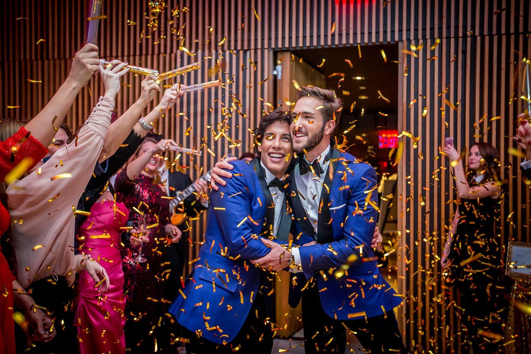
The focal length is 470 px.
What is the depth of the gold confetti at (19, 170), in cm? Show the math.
Endpoints: (6, 183), (32, 158)
Actual span ≈ 13.0 cm
Span in pixels = √((32 - 6)² + (183 - 158)²) = 36 px
Distance = focal length · actual span / span in pixels = 470 · 13.0 / 36 = 169.7 cm
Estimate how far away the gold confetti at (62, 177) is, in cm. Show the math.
Endpoints: (50, 178), (71, 174)
Actual span ≈ 8.7 cm
Span in pixels = √((71 - 50)² + (178 - 174)²) = 21 px
Distance = focal length · actual span / span in pixels = 470 · 8.7 / 21 = 194.7 cm
